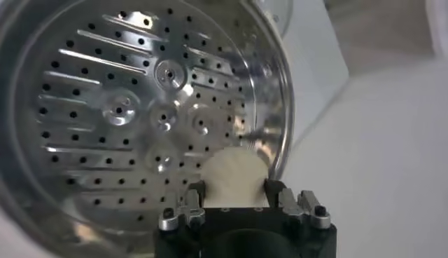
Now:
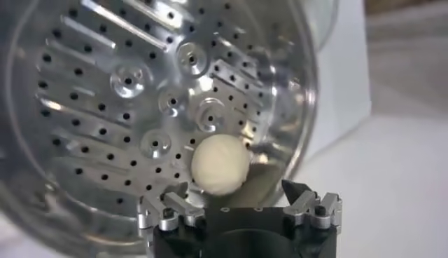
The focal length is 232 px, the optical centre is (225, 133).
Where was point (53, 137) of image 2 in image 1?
[66, 178]
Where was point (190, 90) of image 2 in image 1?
[176, 102]
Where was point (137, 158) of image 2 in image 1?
[145, 175]
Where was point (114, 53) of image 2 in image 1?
[100, 89]
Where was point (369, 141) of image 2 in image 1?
[354, 103]
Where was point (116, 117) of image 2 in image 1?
[117, 145]
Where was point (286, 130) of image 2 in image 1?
[271, 113]
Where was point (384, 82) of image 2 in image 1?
[355, 43]
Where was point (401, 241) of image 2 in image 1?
[402, 185]
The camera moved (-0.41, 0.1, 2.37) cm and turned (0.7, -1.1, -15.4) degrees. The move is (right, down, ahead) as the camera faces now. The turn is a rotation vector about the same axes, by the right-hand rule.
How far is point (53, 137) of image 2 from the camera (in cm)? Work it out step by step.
Same point in image 1: (66, 178)
Lens distortion: small
With the camera's turn undone = (66, 178) rotated by (-0.7, 1.1, 15.4) degrees = (66, 138)
Disparity in x = 66 - 53 = 13 px
Pixels from centre = 66 - 225 = -159 px
Depth = (focal length * move right - pixels from centre * move ahead) / disparity = (232 * (-0.41) - (-159) * 2.37) / 13 = (-95.12 - (-376.83)) / 13 = 281.71 / 13 = 21.7 cm
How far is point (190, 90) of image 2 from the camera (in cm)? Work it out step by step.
Same point in image 1: (176, 102)
Lens distortion: small
With the camera's turn undone = (176, 102) rotated by (-0.7, 1.1, 15.4) degrees = (190, 94)
Disparity in y = 94 - 90 = 4 px, too small to triangulate
Estimated depth ~ 26.5 cm
